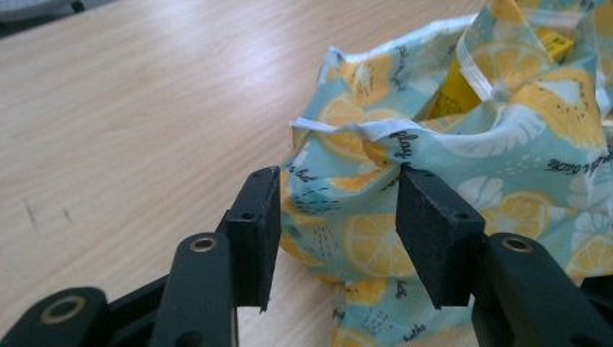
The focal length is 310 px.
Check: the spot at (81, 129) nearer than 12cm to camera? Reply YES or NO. NO.
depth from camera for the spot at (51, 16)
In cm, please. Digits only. 149.0
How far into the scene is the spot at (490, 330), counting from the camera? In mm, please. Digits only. 63
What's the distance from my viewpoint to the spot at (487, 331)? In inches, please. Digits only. 2.5
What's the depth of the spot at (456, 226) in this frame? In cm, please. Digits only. 6.9
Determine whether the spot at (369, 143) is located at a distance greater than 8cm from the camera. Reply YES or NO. YES.
